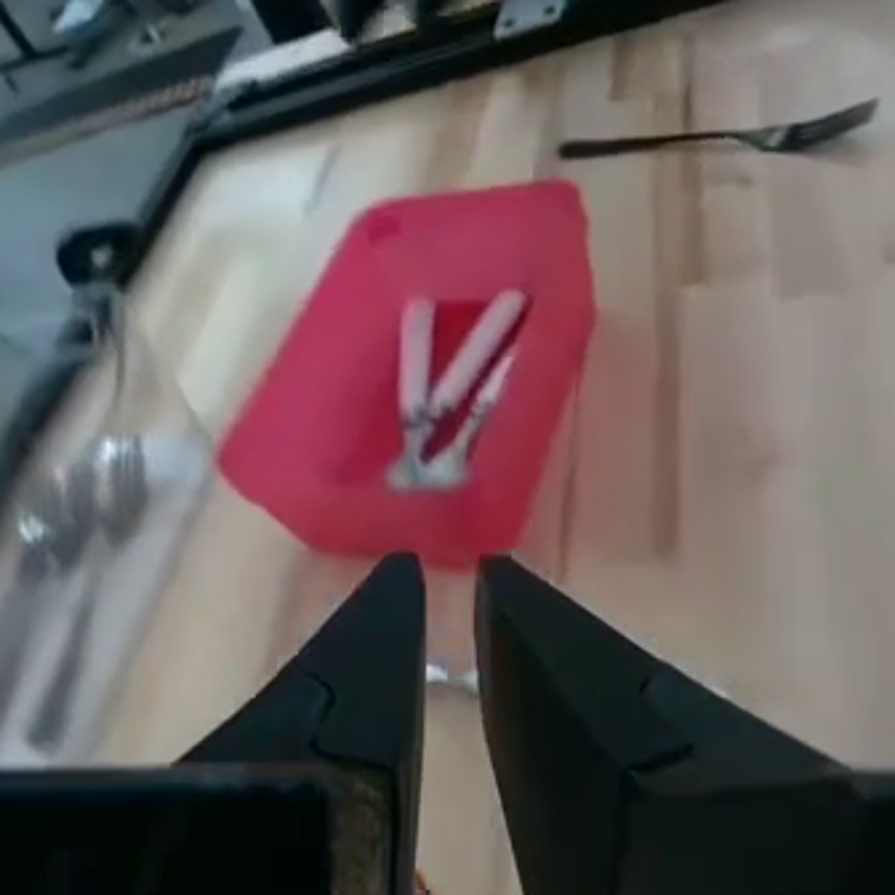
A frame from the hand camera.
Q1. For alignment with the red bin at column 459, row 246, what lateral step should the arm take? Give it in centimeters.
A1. Just about 3.5 centimeters right.

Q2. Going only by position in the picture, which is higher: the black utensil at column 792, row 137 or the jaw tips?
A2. In the picture, the black utensil at column 792, row 137 appears higher than the jaw tips.

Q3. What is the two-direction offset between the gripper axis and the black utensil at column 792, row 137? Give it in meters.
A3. Go 0.211 meters right and 0.051 meters up.

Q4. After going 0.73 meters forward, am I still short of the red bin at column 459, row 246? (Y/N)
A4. N

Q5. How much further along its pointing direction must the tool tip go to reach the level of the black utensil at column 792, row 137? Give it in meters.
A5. Roughly 0.382 meters.

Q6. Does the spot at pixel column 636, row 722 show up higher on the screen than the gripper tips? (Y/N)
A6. N.

